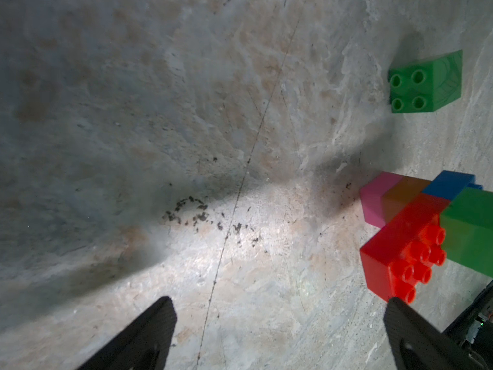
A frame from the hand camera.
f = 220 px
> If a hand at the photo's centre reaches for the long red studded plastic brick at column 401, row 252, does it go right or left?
right
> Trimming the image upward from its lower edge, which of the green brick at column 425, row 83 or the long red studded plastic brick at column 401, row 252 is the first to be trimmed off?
the long red studded plastic brick
